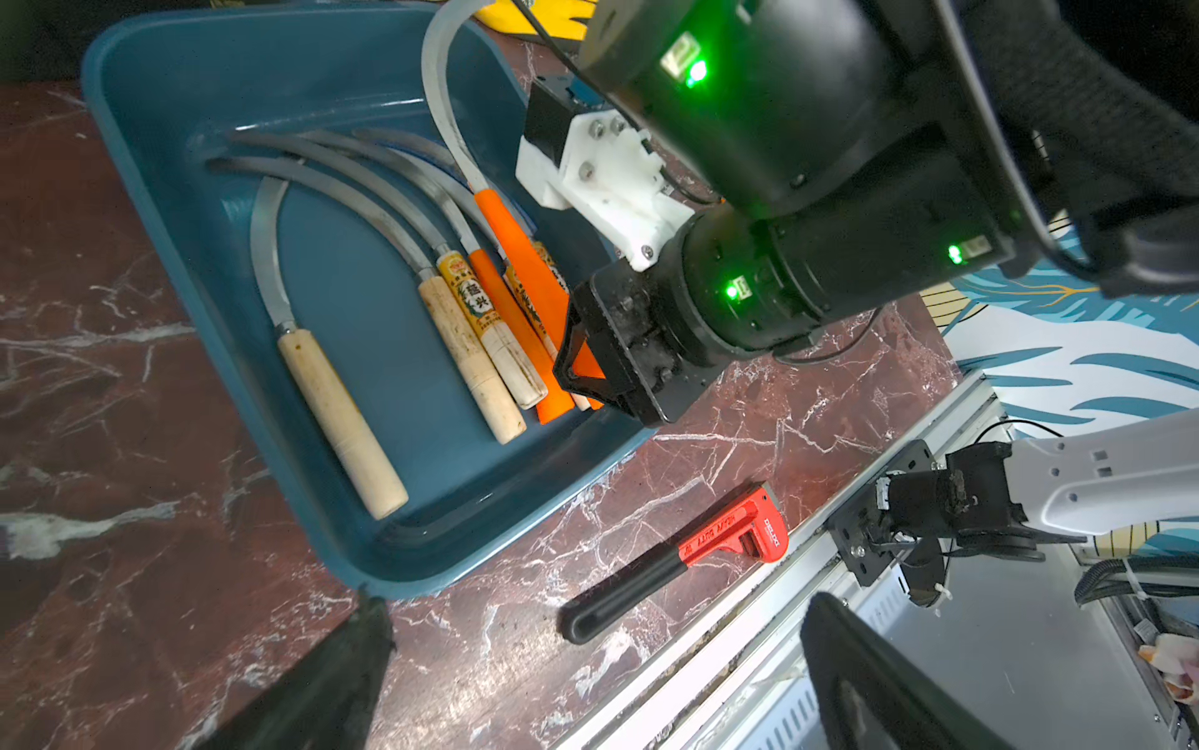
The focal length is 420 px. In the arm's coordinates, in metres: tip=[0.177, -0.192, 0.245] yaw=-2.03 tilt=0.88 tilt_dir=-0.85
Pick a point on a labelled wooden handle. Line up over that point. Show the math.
Labelled wooden handle: pixel (368, 467)
Going straight down, the gripper lands at: (476, 560)
Gap right in the picture ≈ -0.062 m
Gap up in the picture ≈ 0.049 m
Picture right, in the arm's axes = (cos(yaw), sin(yaw)) = (cos(-2.03), sin(-2.03)) = (-0.443, -0.896)
Picture up, in the arm's axes = (-sin(yaw), cos(yaw)) = (0.896, -0.443)
Move = gap right * picture right + gap up * picture up = -0.062 * (-0.443, -0.896) + 0.049 * (0.896, -0.443) = (0.071, 0.034) m
Target = tip + move = (0.177, -0.192) + (0.071, 0.034) = (0.248, -0.158) m
Distance to move = sqrt(0.071^2 + 0.034^2) = 0.079 m
Lined up to begin with (within 0.02 m)? 0.079 >= 0.02, so no
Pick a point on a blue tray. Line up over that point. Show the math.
Blue tray: pixel (185, 76)
Going straight down, the gripper lands at: (476, 560)
Gap right in the picture ≈ -0.198 m
Gap up in the picture ≈ 0.269 m
Picture right, in the arm's axes = (cos(yaw), sin(yaw)) = (cos(-2.03), sin(-2.03)) = (-0.443, -0.896)
Picture up, in the arm's axes = (-sin(yaw), cos(yaw)) = (0.896, -0.443)
Move = gap right * picture right + gap up * picture up = -0.198 * (-0.443, -0.896) + 0.269 * (0.896, -0.443) = (0.329, 0.058) m
Target = tip + move = (0.177, -0.192) + (0.329, 0.058) = (0.506, -0.134) m
Distance to move = sqrt(0.329^2 + 0.058^2) = 0.334 m
Lined up to begin with (within 0.02 m)? 0.334 >= 0.02, so no
